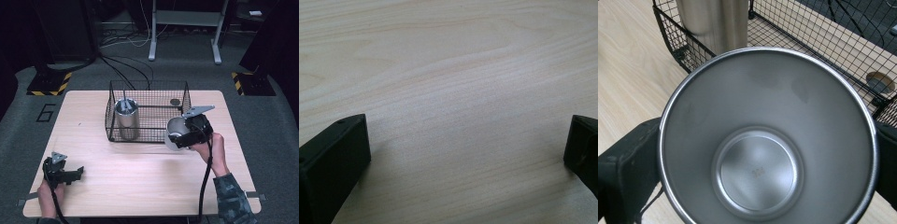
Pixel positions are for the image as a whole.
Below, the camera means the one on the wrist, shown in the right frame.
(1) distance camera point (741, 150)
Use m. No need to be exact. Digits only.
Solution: 0.12
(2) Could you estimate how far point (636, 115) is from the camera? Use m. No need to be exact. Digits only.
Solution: 0.30
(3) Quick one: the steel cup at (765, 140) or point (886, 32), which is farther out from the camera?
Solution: point (886, 32)
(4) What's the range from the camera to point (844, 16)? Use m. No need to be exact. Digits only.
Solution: 1.47
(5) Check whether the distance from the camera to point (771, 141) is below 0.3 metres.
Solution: yes
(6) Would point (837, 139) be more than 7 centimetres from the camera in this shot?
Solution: yes
